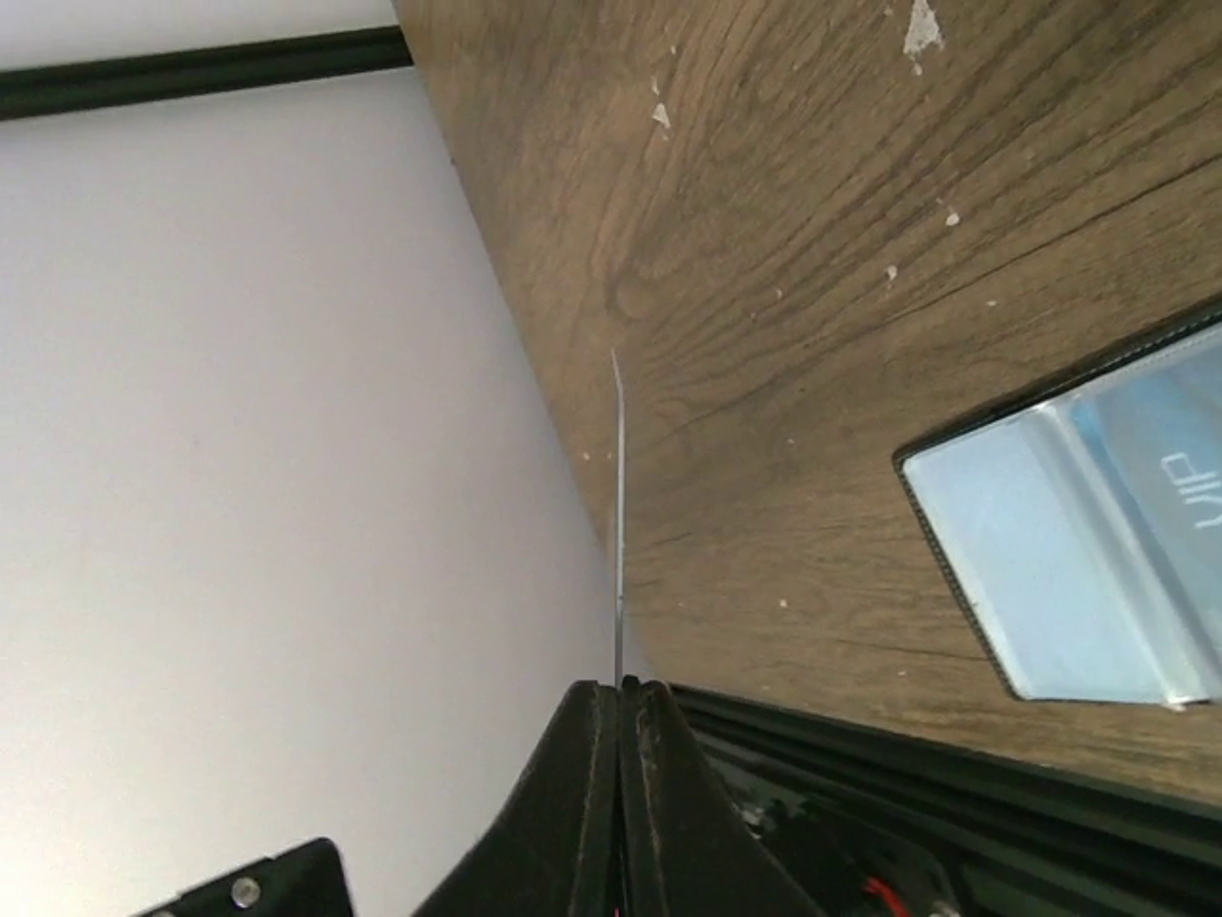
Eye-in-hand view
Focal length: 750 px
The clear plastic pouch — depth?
22.4 centimetres.

